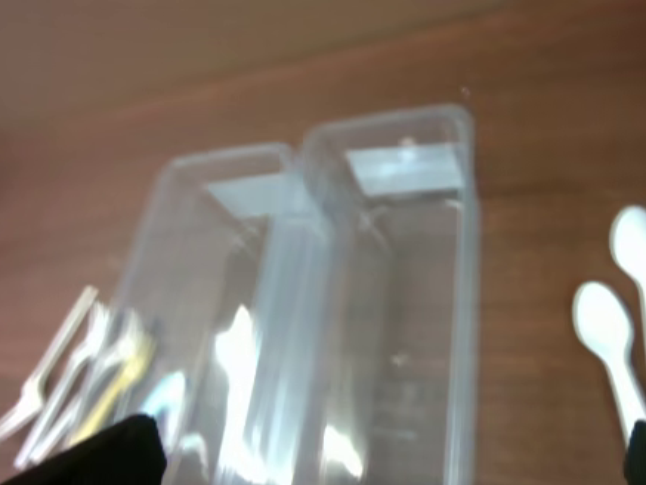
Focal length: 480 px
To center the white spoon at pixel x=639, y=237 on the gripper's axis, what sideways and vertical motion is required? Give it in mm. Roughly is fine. right by 180 and down by 58
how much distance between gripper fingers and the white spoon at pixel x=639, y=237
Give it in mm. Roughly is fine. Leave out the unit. 322
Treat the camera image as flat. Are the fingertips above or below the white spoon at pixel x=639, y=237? below
